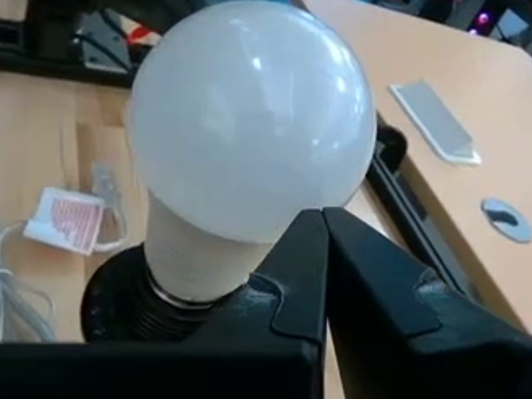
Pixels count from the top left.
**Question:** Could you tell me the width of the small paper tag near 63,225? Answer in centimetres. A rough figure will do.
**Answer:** Measured across, the small paper tag near 63,225 comes to 5 cm.

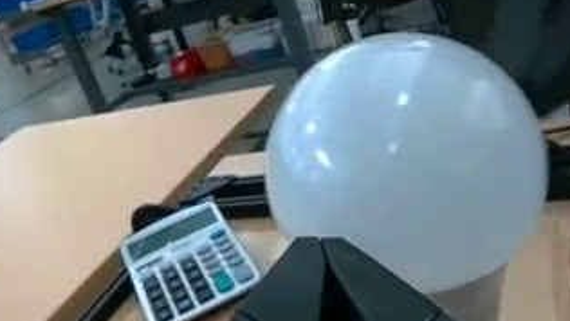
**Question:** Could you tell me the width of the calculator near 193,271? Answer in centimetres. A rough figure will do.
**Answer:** Measured across, the calculator near 193,271 comes to 12 cm.

